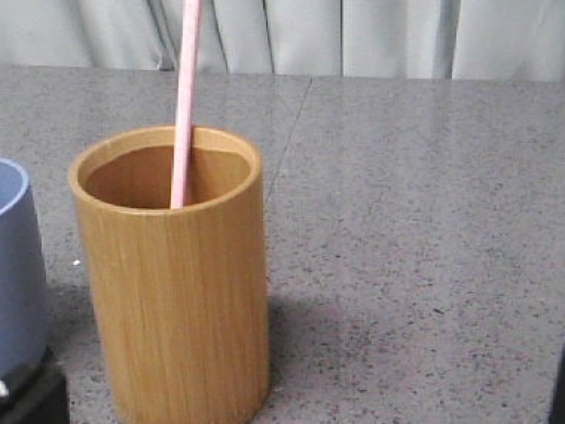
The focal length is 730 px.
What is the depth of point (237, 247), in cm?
30.0
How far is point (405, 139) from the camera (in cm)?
61.8
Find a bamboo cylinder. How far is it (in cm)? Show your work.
Position in the image: (179, 274)
Opposite edges: (91, 290), (265, 282)
Size in pixels = √((265 - 91)² + (290 - 282)²) = 174 px
Actual size ≈ 7.5 cm
Depth = focal length × actual size / size in pixels = 730 × 7.5 / 174 = 31.5 cm
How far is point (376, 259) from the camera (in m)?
0.471
